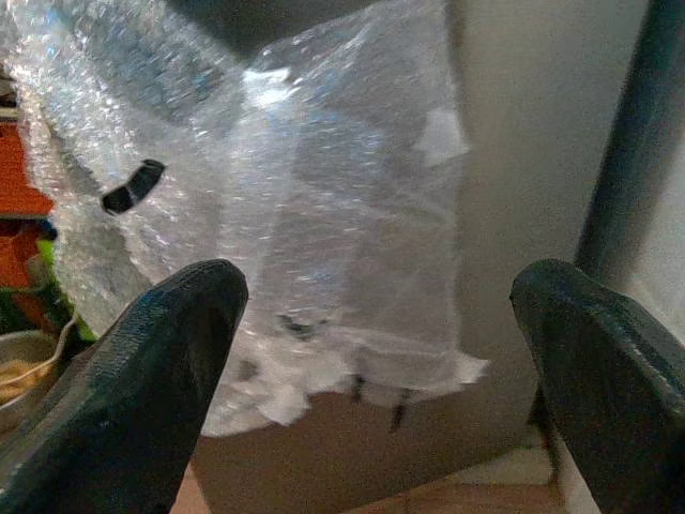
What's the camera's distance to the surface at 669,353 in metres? 0.062
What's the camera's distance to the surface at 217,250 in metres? 0.316
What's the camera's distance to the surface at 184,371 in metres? 0.072
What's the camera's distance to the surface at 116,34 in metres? 0.284
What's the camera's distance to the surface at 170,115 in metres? 0.297
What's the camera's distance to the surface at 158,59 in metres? 0.292
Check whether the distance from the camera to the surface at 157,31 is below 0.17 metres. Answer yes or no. No.
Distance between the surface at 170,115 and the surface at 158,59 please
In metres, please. 0.037
